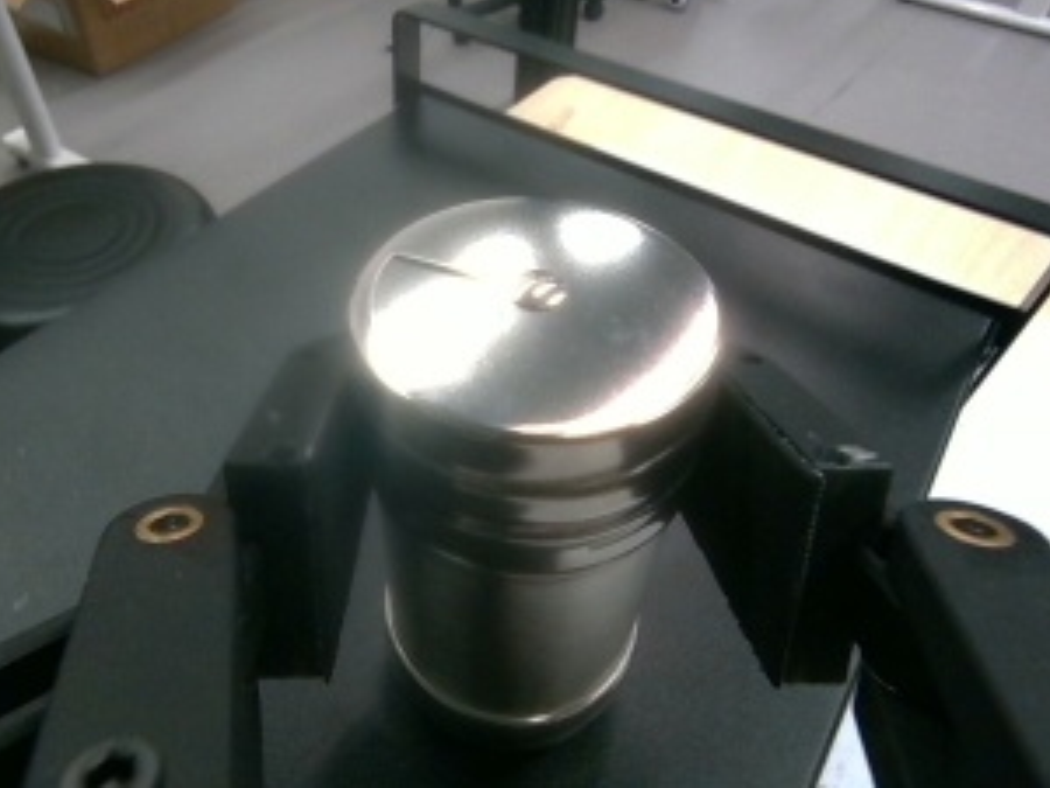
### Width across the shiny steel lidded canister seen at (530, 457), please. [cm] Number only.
3.1

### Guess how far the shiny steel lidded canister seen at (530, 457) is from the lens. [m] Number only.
0.062

